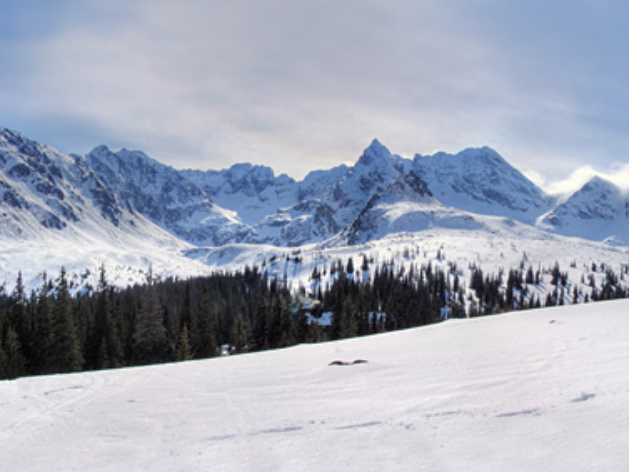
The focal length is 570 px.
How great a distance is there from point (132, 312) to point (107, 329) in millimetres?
11344

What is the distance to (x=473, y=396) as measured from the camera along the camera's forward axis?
657 centimetres

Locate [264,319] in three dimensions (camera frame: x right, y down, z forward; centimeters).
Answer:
(-568, 951, 6586)

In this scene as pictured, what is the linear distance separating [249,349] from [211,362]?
51603 mm

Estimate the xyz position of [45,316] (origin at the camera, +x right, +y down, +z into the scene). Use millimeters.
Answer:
(-24052, 7162, 52349)

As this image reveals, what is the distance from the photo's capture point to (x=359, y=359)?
10736 mm

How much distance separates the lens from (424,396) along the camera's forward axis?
22.7 feet

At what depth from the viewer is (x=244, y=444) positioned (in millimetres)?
5758

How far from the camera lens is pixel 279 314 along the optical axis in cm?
6568

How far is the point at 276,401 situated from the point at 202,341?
5450cm

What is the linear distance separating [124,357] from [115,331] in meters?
2.86

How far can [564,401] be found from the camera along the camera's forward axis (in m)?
5.91

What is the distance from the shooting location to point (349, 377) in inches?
342

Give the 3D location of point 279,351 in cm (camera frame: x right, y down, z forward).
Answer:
(-84, 277, 1390)

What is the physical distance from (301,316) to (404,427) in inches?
2822

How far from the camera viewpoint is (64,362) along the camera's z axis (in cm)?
4957

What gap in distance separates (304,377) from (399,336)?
250 inches

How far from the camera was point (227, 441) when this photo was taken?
19.4 ft
